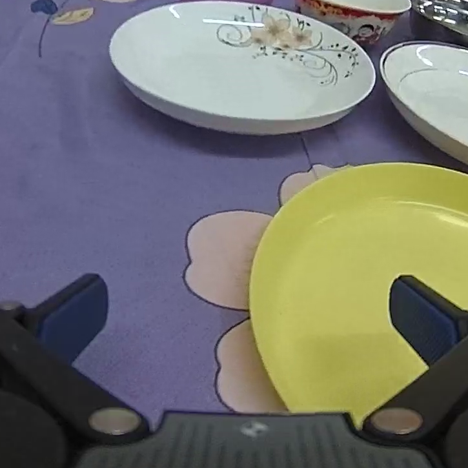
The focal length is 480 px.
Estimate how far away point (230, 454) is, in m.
0.053
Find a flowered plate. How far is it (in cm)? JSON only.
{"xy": [244, 71], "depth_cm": 34.4}
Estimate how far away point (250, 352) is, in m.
0.174
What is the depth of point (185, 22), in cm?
36.2
